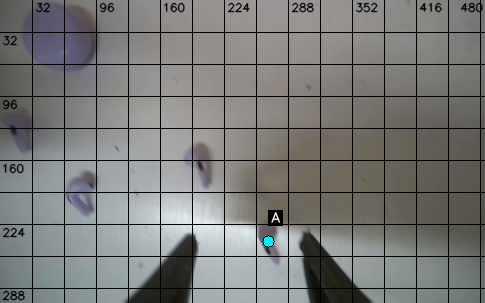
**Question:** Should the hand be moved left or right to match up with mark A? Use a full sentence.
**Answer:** With respect to the fingers, mark A is located on the right.

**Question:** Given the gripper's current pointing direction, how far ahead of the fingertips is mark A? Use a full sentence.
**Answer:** Only counting the approach direction, mark A is forward of the fingertip plane by 1.1in.

